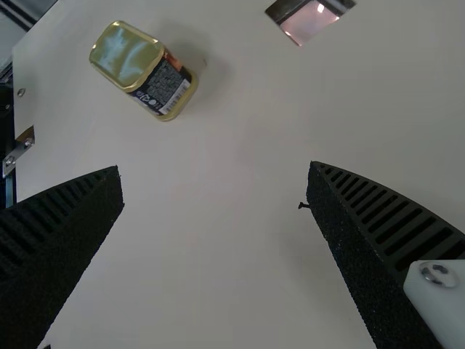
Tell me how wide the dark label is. ~46 millimetres
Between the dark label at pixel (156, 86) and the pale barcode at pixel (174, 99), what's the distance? ~23 millimetres
